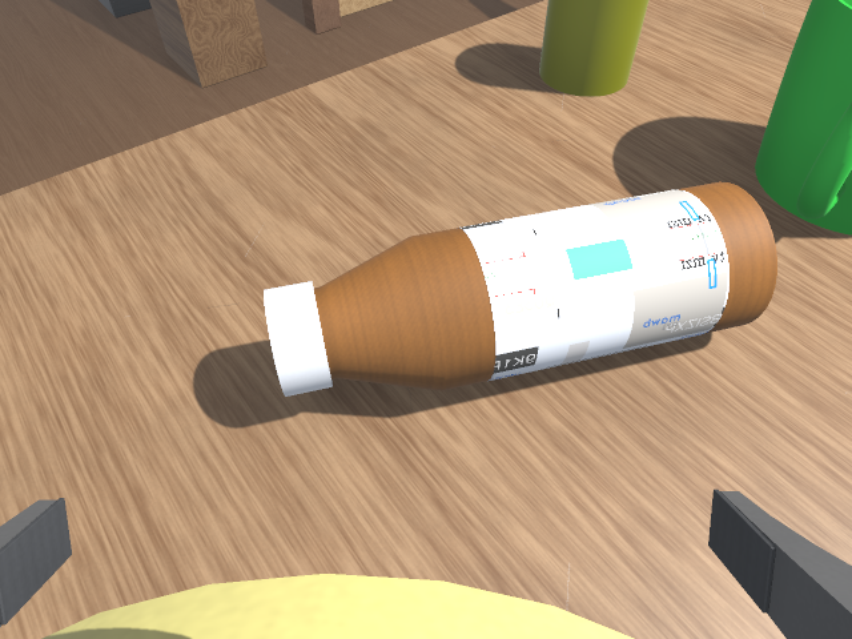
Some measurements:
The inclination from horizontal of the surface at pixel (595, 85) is 89 deg.
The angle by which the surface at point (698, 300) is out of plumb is 21 deg.
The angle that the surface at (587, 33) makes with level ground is 90 deg.
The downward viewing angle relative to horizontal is 49 deg.
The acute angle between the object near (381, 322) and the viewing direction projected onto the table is 76 deg.
